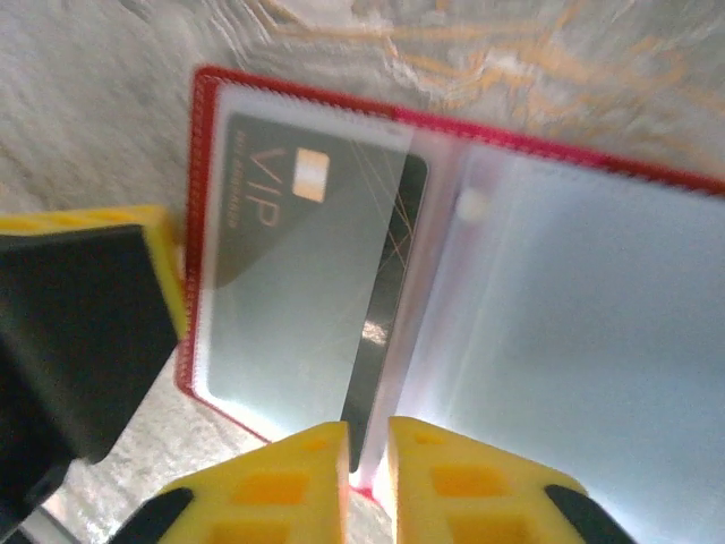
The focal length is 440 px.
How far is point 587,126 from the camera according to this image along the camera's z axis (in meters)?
0.083

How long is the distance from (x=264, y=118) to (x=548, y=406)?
0.322ft

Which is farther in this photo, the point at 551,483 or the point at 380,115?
the point at 380,115

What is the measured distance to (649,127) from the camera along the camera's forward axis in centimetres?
7.9

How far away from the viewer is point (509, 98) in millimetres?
88

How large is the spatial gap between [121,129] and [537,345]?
0.466 ft

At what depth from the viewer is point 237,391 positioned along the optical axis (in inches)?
5.64

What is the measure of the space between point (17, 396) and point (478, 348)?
0.099 metres

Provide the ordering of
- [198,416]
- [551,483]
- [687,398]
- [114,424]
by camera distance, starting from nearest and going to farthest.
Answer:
[551,483]
[687,398]
[114,424]
[198,416]

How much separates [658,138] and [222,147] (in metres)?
0.103

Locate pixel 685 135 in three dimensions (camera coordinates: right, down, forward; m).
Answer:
(0.056, -0.024, 0.077)

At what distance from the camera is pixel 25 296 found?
81 mm

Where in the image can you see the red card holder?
[544, 147]

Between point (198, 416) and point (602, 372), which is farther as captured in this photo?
point (198, 416)

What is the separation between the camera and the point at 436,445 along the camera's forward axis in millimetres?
78

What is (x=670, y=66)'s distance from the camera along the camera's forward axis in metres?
0.075

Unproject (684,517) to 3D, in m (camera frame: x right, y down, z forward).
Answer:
(0.066, 0.050, 0.090)

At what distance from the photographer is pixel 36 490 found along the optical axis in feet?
0.321
